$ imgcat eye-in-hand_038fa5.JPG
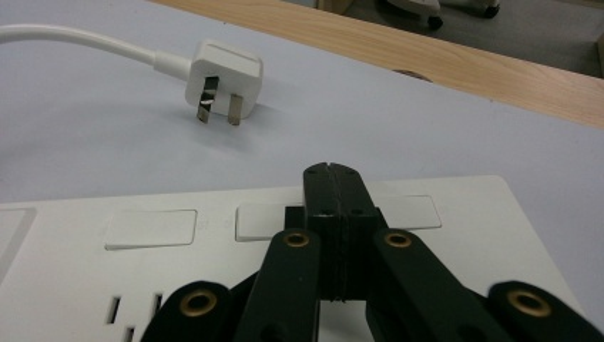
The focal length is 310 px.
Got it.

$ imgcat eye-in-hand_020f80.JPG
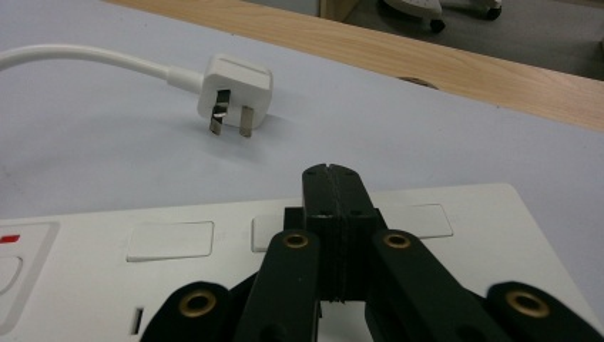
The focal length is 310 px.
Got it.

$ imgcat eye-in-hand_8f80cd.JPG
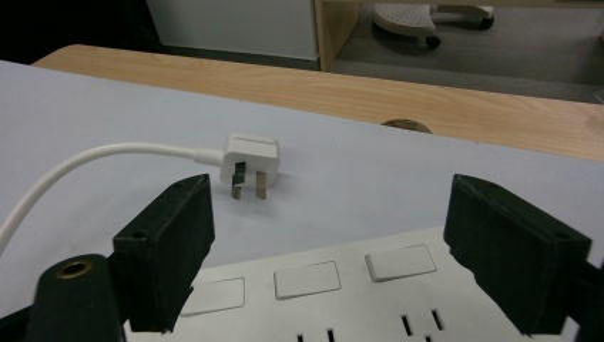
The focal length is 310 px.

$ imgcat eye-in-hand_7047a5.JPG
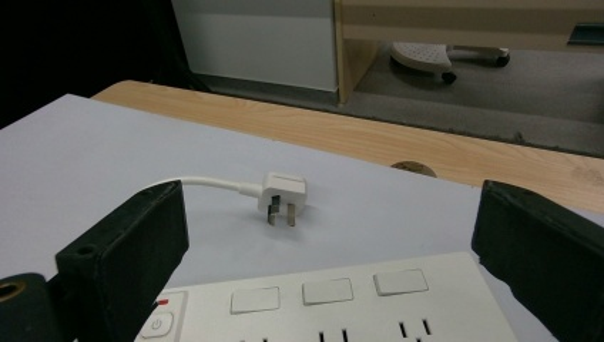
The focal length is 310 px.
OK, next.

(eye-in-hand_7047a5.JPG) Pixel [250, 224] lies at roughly 10.4 in from the camera.
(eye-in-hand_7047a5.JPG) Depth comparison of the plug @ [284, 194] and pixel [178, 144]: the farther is pixel [178, 144].
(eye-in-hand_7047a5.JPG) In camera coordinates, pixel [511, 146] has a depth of 12.9 in.
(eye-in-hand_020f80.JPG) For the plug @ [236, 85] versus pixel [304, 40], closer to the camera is the plug @ [236, 85].
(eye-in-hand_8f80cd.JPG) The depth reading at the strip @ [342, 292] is 5.4 in.
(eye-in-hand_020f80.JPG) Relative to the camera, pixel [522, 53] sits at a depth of 55.5 in.
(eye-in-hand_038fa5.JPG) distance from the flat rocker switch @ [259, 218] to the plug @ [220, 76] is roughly 3.2 in
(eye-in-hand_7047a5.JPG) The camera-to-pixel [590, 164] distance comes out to 11.6 in.
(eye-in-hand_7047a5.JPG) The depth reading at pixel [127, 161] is 13.9 in.
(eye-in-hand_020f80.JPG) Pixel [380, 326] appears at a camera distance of 2.6 in.
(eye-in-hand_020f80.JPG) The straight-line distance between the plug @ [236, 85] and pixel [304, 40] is 6.2 in.
